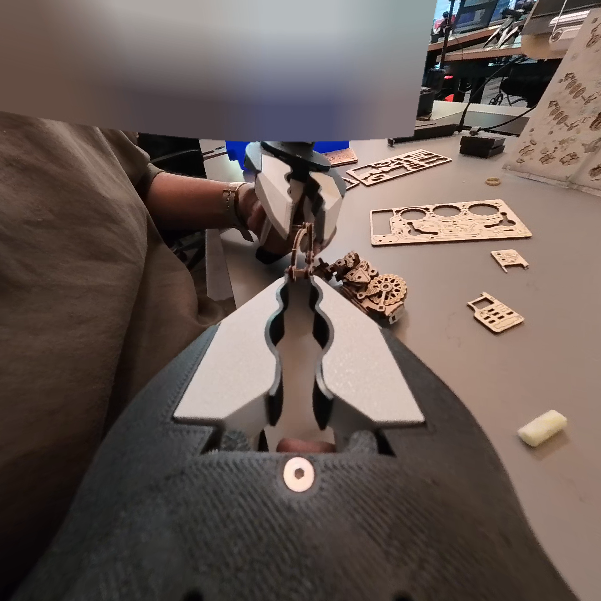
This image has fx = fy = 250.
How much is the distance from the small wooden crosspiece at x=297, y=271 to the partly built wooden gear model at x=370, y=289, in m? About 0.103 metres, straight-line.
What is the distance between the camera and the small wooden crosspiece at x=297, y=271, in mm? Around 150 millimetres.
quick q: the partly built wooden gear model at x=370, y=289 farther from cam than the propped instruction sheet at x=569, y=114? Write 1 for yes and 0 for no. 0
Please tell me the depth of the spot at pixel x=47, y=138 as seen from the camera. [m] Depth: 0.173 metres.
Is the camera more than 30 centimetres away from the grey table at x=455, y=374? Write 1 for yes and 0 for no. 0
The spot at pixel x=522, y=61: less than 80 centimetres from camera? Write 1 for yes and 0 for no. 0
